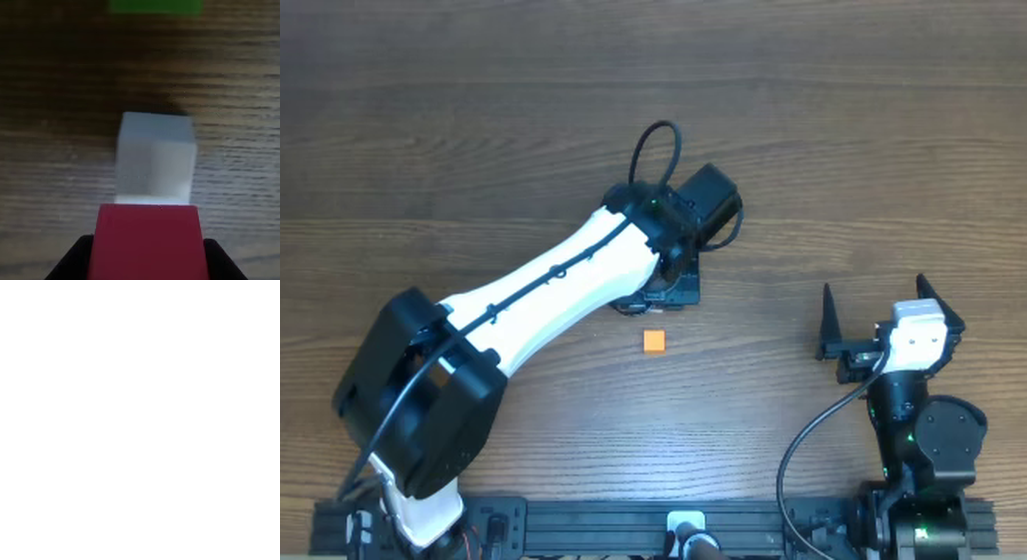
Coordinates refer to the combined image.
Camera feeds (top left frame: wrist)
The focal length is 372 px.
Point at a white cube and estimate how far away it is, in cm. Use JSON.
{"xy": [157, 151], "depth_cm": 12.2}
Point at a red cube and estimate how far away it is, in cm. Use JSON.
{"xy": [147, 272], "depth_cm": 7.7}
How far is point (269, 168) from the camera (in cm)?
15.1
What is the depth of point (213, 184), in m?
0.154
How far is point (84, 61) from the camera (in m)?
0.137
